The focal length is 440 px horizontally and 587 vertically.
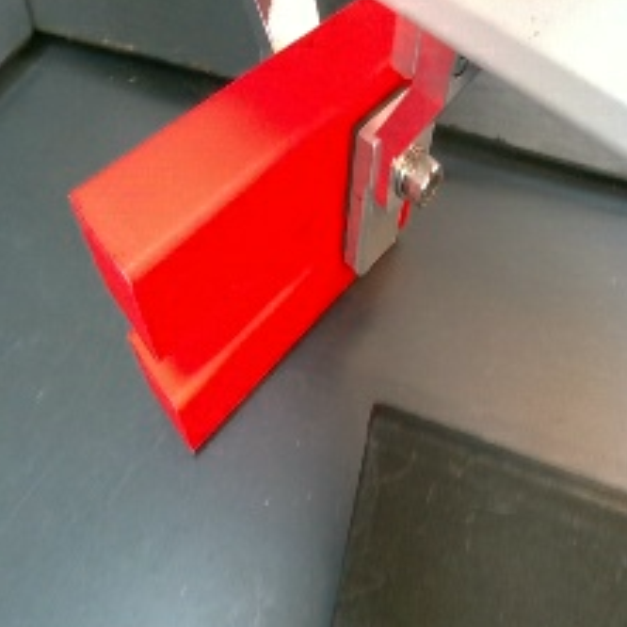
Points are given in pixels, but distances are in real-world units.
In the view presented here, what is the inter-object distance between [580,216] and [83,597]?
0.202 meters

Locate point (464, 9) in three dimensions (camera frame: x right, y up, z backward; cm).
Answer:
(2.3, 3.5, -6.7)

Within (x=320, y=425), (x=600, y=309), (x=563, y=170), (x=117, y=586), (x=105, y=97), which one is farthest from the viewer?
(x=105, y=97)

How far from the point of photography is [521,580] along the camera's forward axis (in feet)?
0.322

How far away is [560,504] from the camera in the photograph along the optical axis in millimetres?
94

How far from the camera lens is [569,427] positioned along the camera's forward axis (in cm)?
14.0

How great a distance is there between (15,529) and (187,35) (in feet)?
0.556

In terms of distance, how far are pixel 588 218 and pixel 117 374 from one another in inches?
7.34

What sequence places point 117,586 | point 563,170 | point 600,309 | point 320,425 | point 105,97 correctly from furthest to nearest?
1. point 105,97
2. point 563,170
3. point 600,309
4. point 320,425
5. point 117,586

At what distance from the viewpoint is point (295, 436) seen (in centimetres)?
13.7

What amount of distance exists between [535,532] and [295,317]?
8.2cm

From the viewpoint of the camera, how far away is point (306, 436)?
0.137 metres

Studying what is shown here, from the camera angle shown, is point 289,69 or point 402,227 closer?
point 289,69

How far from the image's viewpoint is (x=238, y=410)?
0.140 meters

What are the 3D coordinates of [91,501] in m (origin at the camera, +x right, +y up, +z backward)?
(-0.064, -0.041, -0.126)

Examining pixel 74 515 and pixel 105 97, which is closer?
pixel 74 515

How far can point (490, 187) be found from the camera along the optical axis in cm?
18.9

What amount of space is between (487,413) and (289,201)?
80 mm

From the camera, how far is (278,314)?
140 millimetres

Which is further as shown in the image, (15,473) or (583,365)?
(583,365)

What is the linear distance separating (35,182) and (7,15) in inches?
3.25

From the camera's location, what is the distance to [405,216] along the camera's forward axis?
0.168 m

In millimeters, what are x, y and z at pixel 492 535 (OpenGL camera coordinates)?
(39, -36, -98)
